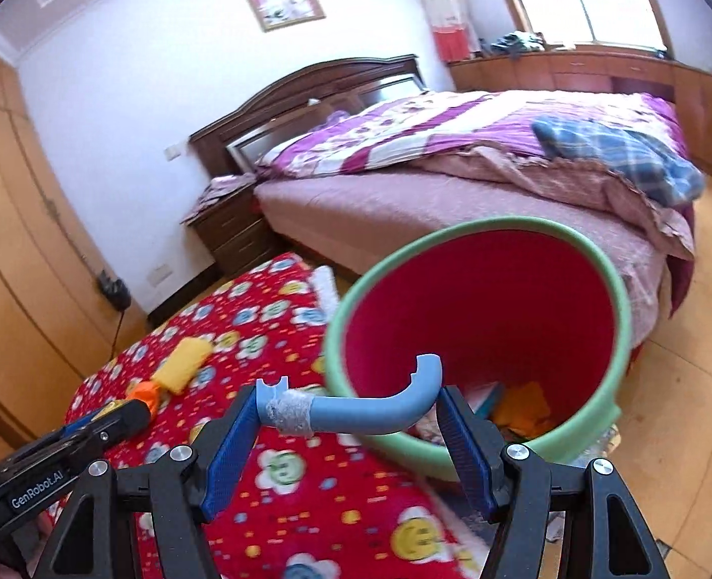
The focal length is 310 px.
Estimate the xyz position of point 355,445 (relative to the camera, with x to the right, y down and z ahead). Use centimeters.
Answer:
(0.0, 10.1, 18.5)

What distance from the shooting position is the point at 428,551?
0.384ft

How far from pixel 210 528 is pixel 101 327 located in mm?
1410

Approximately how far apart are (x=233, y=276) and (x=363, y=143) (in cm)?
106.8

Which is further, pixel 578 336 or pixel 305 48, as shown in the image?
pixel 305 48

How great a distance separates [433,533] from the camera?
12.7 cm

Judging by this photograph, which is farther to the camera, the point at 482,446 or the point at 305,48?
the point at 305,48

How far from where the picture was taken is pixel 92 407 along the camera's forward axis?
364 millimetres

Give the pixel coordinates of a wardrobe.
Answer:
(7,215)

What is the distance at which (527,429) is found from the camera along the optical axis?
1.065 feet

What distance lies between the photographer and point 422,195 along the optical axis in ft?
2.469

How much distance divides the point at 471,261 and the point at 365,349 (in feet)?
0.476

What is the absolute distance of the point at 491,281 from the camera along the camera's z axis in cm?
31.3

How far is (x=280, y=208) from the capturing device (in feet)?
4.796

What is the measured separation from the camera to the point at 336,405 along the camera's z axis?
0.103 m

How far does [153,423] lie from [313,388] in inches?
8.62

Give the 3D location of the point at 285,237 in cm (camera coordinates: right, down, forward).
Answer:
(-40.3, -30.1, 173.9)

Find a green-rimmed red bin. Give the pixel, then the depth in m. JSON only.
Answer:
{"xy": [621, 316], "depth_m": 0.153}

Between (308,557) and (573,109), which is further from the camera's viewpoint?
(573,109)
